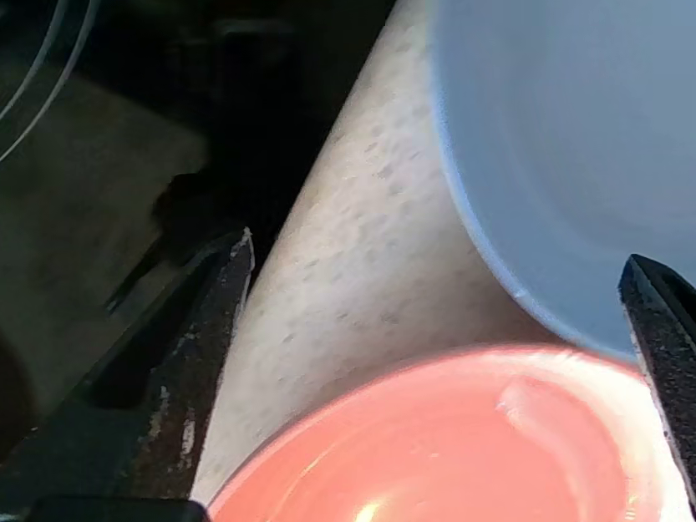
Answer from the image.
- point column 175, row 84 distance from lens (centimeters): 13.9
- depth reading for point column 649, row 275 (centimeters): 10.4
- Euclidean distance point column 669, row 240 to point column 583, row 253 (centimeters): 4.0
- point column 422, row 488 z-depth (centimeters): 19.4
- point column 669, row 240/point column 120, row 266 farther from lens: point column 669, row 240
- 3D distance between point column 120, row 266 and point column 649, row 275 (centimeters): 13.0
